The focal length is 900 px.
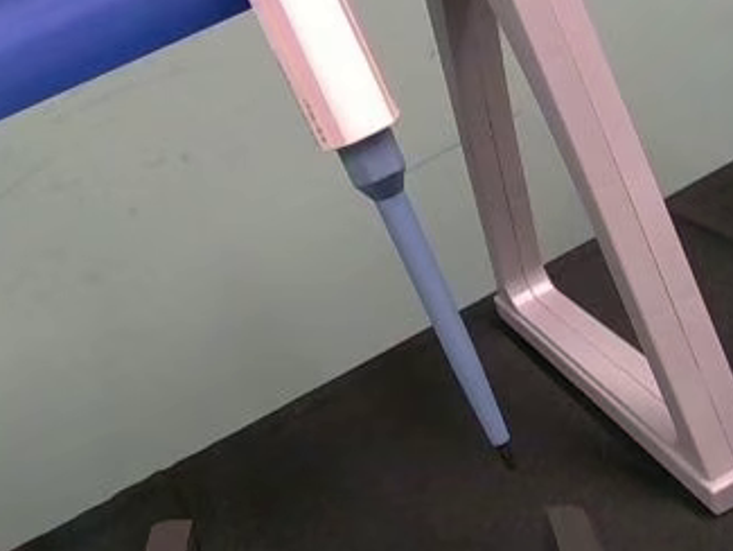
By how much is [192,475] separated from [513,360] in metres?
0.154

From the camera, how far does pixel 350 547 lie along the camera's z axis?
0.332 m

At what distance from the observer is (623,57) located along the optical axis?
751 millimetres

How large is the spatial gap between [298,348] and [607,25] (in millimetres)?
370

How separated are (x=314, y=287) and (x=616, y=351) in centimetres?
39.6

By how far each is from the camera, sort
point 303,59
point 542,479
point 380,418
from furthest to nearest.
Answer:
point 380,418
point 542,479
point 303,59

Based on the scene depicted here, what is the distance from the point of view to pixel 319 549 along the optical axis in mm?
337

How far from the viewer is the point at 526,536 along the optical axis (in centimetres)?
30.5

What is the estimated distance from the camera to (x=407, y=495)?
34.5 cm

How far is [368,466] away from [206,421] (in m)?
0.387

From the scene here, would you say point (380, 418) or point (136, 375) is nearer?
point (380, 418)

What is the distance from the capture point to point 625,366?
1.111ft

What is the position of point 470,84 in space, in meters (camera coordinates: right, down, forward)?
(0.038, -0.071, 0.330)

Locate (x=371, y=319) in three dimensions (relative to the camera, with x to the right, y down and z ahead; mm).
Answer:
(3, 35, 743)

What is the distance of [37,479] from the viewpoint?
70.3 cm

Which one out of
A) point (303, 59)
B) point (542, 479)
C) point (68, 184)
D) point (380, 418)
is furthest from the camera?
point (68, 184)

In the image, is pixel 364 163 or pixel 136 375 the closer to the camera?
pixel 364 163

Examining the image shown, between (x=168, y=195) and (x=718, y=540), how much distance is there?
48.4 cm

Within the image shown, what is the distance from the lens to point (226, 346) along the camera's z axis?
0.714 meters

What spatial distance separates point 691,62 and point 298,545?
599mm

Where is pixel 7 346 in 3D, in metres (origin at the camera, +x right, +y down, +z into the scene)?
(-0.267, 0.053, 0.661)

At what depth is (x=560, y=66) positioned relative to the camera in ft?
0.848

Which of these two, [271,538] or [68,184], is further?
[68,184]
